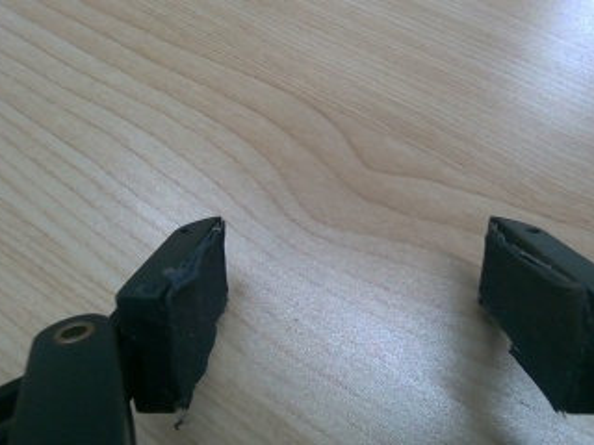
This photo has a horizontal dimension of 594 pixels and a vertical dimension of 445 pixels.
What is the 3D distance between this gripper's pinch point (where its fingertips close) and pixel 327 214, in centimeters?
1.7

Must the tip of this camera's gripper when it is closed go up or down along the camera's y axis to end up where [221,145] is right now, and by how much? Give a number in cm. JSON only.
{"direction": "up", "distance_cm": 3.3}

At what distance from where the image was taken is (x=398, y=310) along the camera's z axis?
110 millimetres

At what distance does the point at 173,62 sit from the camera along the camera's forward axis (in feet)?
0.520

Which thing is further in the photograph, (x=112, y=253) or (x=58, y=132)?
(x=58, y=132)

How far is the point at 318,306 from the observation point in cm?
11.1

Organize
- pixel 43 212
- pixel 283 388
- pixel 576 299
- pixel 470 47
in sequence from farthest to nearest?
pixel 470 47, pixel 43 212, pixel 283 388, pixel 576 299

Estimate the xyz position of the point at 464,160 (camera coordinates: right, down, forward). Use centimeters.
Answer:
(5.7, -2.1, 13.4)

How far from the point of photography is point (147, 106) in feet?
0.484

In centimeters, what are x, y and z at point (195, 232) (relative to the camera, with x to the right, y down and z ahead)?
(-2.1, 0.2, 8.5)

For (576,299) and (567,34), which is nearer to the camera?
(576,299)

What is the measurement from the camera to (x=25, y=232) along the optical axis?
12.3cm

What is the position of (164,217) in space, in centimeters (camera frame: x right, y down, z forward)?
(-4.0, -0.1, 12.5)

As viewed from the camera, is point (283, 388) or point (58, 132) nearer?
point (283, 388)

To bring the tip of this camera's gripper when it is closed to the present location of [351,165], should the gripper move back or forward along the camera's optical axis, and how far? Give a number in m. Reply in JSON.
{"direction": "forward", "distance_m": 0.022}

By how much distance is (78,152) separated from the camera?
0.138 metres

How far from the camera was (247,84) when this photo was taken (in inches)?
6.00

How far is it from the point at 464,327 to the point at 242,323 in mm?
60

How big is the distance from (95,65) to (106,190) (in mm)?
60

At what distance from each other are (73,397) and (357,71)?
141mm

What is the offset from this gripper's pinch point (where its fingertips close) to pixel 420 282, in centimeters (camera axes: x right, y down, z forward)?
(2.0, 1.1, 0.2)

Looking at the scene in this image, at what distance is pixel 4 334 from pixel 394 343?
102 millimetres

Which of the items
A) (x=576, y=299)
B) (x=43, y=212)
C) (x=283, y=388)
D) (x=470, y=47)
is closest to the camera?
(x=576, y=299)

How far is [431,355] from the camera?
0.341 feet

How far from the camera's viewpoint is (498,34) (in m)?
0.166

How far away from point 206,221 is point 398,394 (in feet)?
0.207
